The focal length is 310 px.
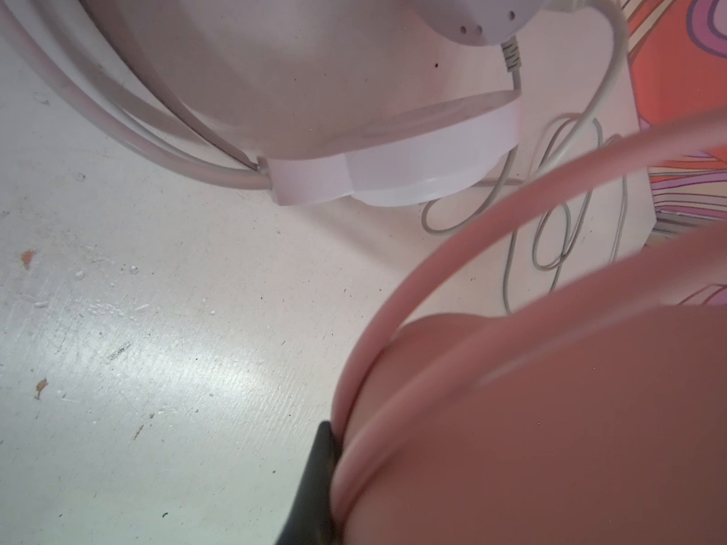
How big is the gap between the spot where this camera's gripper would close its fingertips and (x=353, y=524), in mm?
35

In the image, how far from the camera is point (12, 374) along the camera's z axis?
0.132m

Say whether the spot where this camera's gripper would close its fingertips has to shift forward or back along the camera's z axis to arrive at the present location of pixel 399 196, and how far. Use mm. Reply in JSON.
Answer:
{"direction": "forward", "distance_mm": 45}

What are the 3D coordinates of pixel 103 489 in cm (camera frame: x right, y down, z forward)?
(-15.8, 12.3, 17.5)

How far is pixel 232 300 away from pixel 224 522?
0.183 m

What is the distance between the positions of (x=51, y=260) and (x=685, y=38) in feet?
2.012

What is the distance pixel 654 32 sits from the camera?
379 mm

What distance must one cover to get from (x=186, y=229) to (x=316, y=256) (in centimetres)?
8.3

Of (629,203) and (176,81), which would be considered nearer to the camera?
(176,81)

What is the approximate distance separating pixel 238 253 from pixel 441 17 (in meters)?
0.176

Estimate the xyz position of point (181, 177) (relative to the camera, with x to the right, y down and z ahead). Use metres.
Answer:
(-0.093, -0.046, 0.148)

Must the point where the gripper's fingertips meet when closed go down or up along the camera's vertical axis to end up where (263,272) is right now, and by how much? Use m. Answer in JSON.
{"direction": "up", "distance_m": 0.050}

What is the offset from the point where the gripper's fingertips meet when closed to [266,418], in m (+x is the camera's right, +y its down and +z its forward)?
(-0.067, 0.056, 0.137)

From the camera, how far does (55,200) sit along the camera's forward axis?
123 mm

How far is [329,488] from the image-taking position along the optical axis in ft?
0.224

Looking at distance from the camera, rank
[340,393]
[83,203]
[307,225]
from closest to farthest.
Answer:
[340,393]
[83,203]
[307,225]

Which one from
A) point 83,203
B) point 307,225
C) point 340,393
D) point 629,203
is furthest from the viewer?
point 629,203

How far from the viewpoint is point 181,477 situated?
0.204m

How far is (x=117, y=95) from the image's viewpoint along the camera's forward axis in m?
0.124

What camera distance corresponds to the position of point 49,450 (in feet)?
0.497

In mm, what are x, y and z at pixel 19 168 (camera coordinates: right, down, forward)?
(-142, -40, 114)

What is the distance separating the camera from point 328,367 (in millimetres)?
252

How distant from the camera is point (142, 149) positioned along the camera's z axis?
0.130m

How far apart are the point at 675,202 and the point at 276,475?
0.822 metres

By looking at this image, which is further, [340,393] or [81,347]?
[81,347]

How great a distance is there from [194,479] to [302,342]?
117 mm

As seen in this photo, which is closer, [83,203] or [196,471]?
[83,203]
